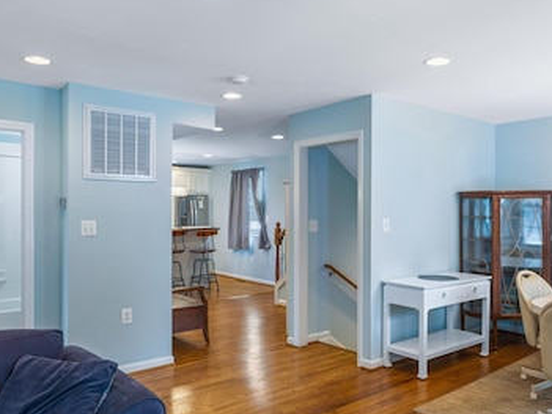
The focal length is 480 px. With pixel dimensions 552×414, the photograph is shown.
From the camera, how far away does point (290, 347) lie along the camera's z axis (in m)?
4.78

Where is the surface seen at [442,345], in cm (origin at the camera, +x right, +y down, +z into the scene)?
(147, 122, 408)

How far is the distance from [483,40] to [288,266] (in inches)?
113

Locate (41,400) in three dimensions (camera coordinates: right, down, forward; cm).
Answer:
(-88, 73, 185)

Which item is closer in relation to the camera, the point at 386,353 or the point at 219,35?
the point at 219,35

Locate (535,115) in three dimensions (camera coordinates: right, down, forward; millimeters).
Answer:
(2719, -949, 4874)

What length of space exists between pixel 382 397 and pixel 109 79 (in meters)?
3.13

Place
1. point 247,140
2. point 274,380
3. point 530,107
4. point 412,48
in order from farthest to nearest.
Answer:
point 247,140
point 530,107
point 274,380
point 412,48

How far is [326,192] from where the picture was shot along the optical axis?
5.02 metres

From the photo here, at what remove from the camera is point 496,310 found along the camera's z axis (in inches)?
181

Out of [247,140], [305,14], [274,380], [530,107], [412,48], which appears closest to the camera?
[305,14]

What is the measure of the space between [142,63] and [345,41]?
140cm

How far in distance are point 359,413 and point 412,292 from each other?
46.0 inches

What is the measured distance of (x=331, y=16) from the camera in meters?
2.48

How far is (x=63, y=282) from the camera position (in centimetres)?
392

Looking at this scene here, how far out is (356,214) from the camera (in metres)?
4.70

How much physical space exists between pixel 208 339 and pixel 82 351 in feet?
9.24

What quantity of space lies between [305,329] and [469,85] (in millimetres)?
2768

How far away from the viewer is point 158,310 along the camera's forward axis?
4.25 meters

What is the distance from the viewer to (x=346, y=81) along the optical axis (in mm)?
3665

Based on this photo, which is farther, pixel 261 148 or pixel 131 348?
pixel 261 148

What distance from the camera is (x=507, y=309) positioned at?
467 cm

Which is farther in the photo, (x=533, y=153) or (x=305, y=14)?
(x=533, y=153)
